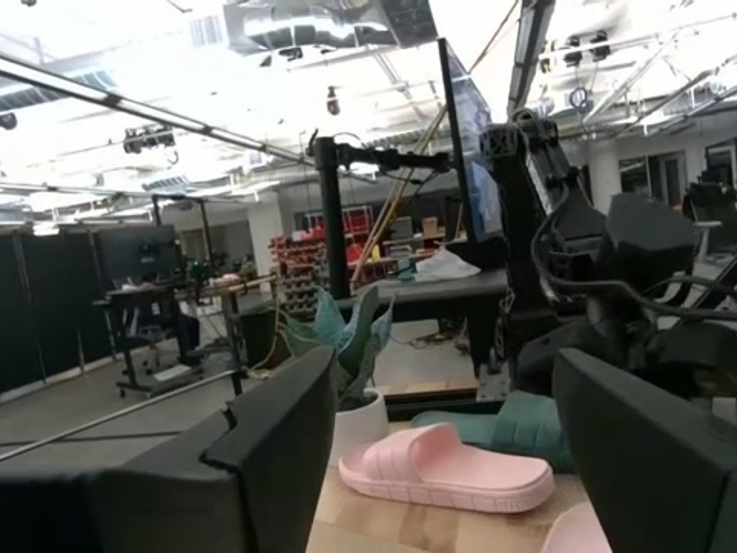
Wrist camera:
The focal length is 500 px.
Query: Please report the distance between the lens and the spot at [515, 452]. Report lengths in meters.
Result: 0.581
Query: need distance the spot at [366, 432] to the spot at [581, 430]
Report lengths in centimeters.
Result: 59.7
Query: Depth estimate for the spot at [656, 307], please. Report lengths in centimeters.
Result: 35.2
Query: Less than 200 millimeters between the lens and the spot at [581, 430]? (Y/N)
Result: Y
